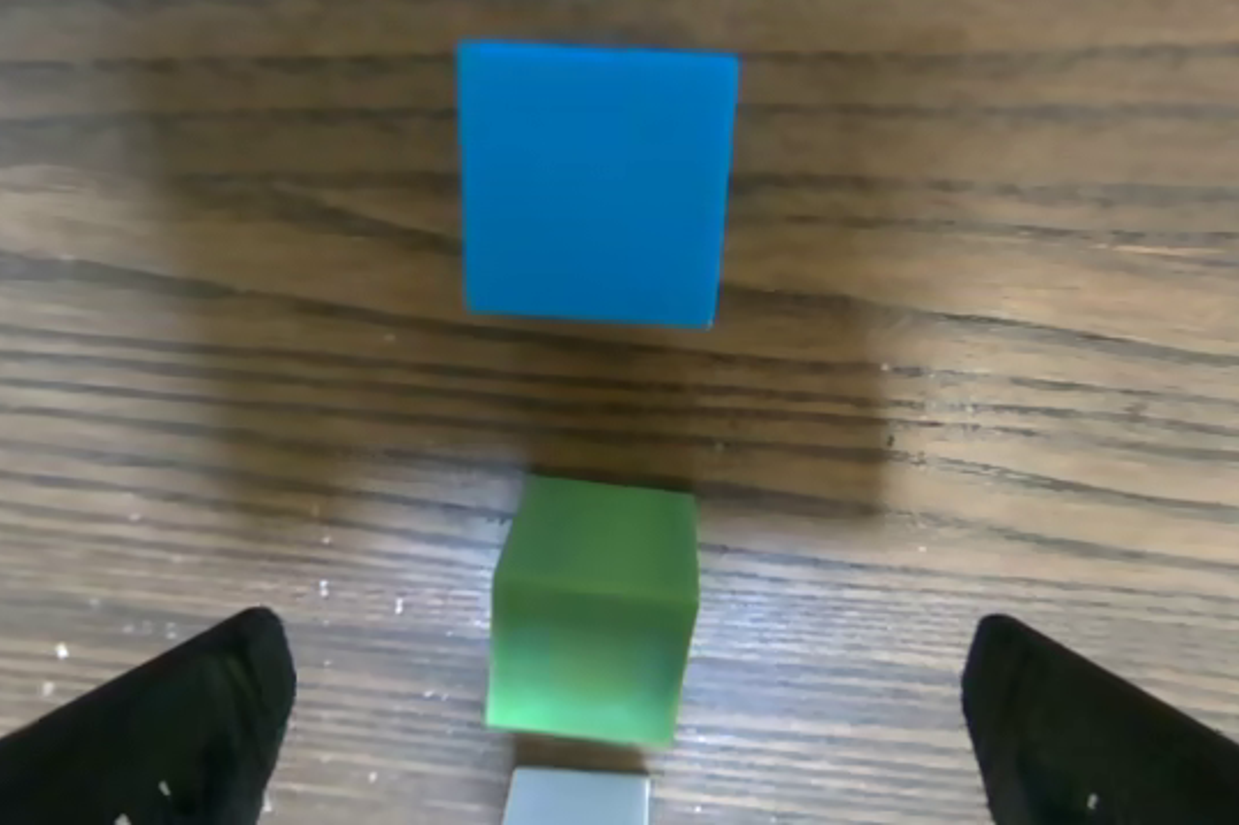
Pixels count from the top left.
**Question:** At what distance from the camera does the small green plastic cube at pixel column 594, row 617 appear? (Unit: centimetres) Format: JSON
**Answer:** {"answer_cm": 9.4}

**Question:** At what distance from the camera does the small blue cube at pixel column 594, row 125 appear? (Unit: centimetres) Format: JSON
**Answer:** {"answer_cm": 7.2}

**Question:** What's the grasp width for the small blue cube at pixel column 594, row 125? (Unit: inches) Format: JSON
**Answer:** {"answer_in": 1.0}

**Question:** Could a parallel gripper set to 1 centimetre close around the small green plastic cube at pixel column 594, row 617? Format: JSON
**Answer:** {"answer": false}

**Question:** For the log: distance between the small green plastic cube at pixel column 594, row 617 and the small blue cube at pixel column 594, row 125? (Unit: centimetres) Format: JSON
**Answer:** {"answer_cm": 5.8}

